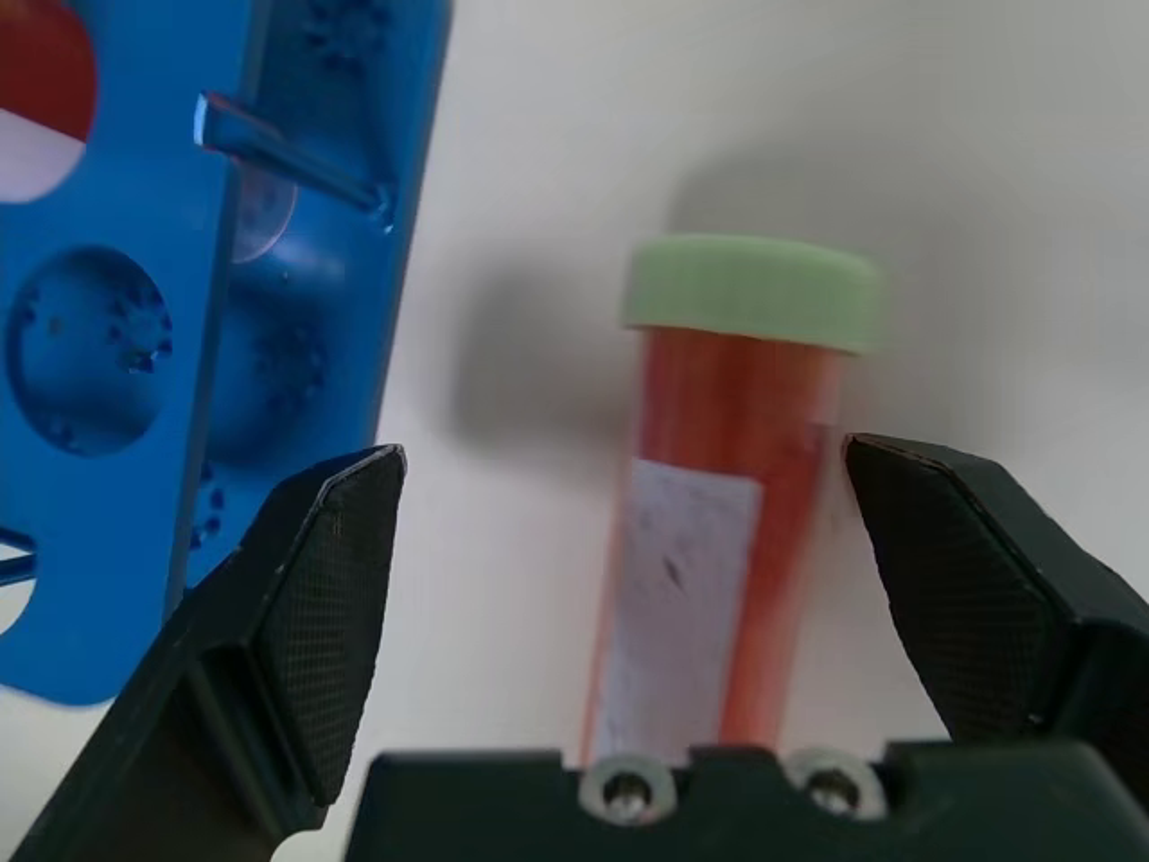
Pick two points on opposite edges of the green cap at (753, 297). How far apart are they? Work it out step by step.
True span ~ 1.2 cm
Edges: (749, 335), (760, 240)
Span in pixels = sqrt((760 - 749)**2 + (335 - 240)**2) = 96 px
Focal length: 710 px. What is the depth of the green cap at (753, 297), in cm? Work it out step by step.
Depth = focal length * true span / span in pixels = 710 * 1.2 / 96 = 8.9 cm
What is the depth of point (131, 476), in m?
0.09
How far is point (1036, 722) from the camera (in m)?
0.07
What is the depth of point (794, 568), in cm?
9.8
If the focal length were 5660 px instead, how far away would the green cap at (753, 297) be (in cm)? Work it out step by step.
Depth = focal length * true span / span in pixels = 5660 * 1.2 / 96 = 70.8 cm
